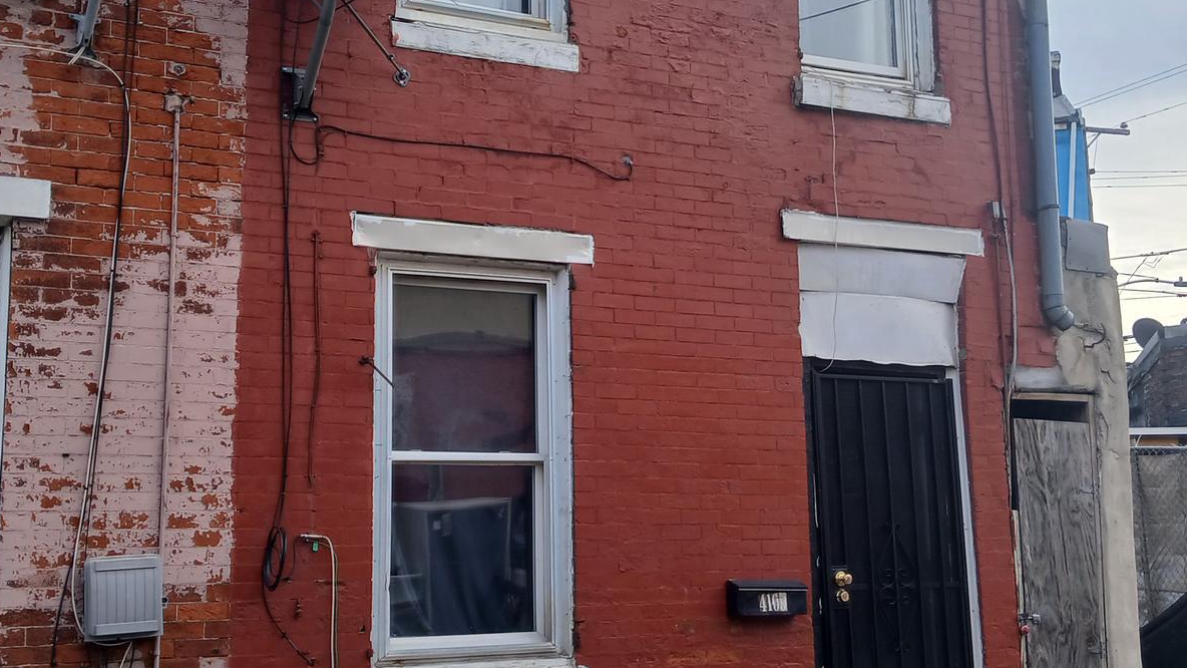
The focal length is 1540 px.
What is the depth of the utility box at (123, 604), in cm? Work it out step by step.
Opposite edges: (121, 556), (121, 641)
Physical span ≈ 31.3 cm
Apparent span = 641 − 556 = 85 px
Distance from the camera = focal length × physical span / apparent span = 1540 × 31.3 / 85 = 567.1 cm
